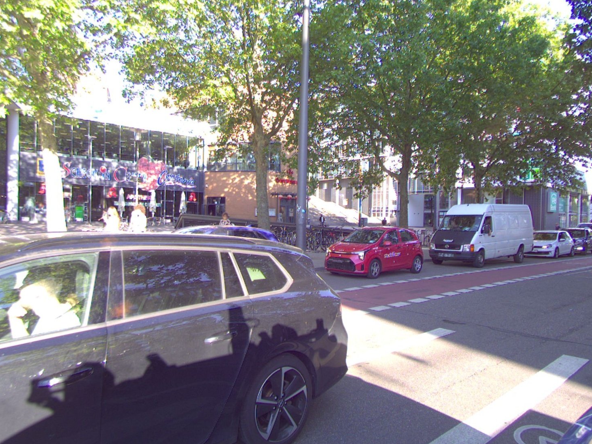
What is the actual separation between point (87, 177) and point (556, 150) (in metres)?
38.7

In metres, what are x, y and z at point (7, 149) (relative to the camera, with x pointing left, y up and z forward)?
(24.24, 5.89, 32.08)

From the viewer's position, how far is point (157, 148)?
170ft

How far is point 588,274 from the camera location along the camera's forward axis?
13.5 metres

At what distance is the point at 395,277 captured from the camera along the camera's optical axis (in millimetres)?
11831

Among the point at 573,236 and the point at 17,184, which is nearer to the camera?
the point at 573,236

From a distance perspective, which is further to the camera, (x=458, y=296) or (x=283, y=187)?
(x=283, y=187)

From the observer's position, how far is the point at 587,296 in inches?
363

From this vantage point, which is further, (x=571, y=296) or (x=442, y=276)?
(x=442, y=276)

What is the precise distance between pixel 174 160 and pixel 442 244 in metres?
33.7

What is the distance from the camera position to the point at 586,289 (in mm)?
10210

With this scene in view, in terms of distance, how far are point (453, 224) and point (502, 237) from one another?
1874mm

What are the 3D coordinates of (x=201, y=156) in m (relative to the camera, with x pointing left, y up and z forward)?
(11.02, 7.35, 46.33)

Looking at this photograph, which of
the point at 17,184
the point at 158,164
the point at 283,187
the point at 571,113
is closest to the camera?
the point at 571,113

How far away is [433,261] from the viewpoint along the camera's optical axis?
1751 centimetres

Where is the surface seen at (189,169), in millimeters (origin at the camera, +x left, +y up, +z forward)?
(12028, 5740, 44580)

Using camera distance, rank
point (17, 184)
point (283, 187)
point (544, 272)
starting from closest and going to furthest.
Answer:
1. point (544, 272)
2. point (17, 184)
3. point (283, 187)

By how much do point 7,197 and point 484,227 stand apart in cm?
3539

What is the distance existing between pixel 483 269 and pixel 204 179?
36332 mm

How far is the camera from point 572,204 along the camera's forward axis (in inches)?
2466

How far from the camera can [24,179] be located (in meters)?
33.7

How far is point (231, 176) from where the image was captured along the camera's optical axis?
147 feet

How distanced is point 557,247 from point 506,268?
914 centimetres
